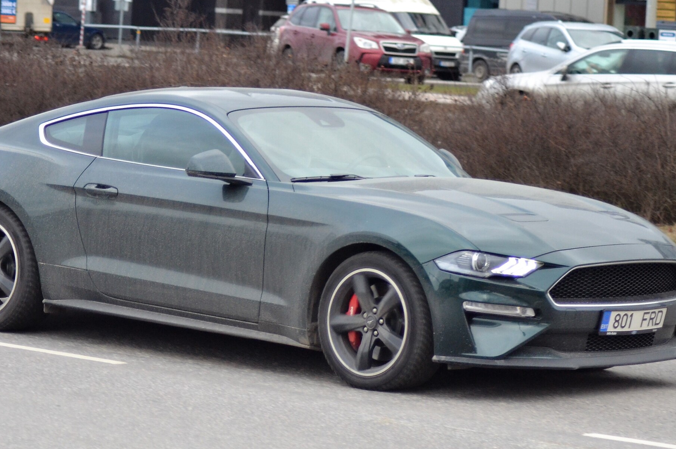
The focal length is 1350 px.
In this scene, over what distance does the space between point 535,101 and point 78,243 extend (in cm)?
736

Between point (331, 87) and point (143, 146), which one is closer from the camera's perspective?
point (143, 146)

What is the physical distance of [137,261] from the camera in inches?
292

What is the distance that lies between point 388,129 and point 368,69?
800 centimetres

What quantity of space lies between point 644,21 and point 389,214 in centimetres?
4806

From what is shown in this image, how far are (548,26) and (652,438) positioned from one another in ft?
81.9

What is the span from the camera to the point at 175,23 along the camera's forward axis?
17.1 meters

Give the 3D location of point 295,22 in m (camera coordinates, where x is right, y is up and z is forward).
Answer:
(-1.02, 4.85, 32.37)

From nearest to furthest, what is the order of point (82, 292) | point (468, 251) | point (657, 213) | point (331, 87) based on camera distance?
point (468, 251), point (82, 292), point (657, 213), point (331, 87)

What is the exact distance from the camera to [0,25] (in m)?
27.3

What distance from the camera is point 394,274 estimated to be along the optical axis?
6560mm

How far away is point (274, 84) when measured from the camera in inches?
624

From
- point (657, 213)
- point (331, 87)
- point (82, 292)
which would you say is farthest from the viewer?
point (331, 87)

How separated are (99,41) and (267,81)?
77.8 ft

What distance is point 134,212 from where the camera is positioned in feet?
24.4

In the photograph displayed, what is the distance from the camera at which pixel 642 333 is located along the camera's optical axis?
6.81 m

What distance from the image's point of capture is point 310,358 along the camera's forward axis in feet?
25.1

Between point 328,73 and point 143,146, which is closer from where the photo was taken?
point 143,146

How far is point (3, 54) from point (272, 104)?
10.5 meters

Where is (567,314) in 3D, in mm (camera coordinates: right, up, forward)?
(1092, -429, 6435)

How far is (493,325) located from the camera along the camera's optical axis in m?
6.41

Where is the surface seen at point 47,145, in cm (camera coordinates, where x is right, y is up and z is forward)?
(-174, 47, 800)

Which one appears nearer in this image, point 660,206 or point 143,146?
point 143,146
